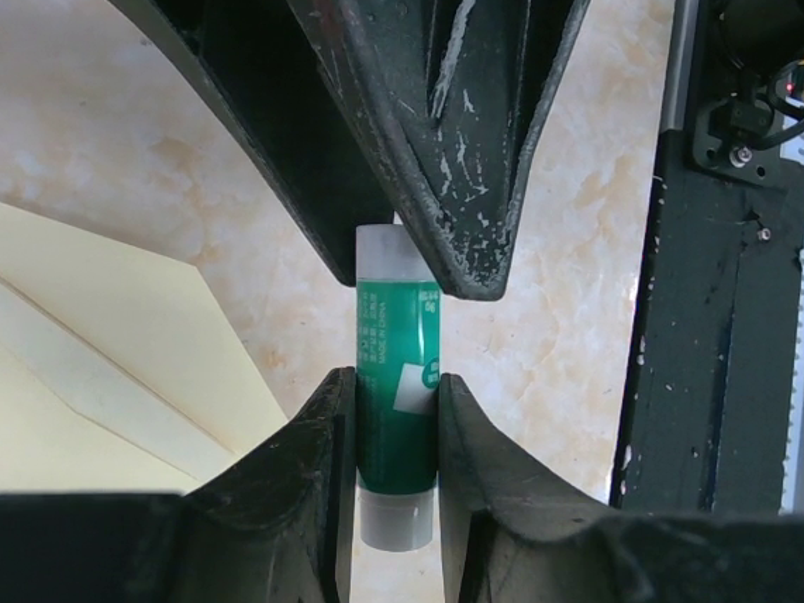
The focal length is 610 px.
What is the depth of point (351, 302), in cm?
32.2
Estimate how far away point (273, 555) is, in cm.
5.7
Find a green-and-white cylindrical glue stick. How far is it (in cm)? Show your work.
Location: (396, 283)
Opposite edges: (358, 387), (435, 387)
Apparent size = 435 - 358 = 77 px
Physical size ≈ 1.7 cm
Depth = focal length * physical size / apparent size = 610 * 1.7 / 77 = 13.5 cm
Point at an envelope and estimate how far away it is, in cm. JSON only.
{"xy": [19, 359], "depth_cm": 27.5}
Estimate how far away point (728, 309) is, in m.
0.387
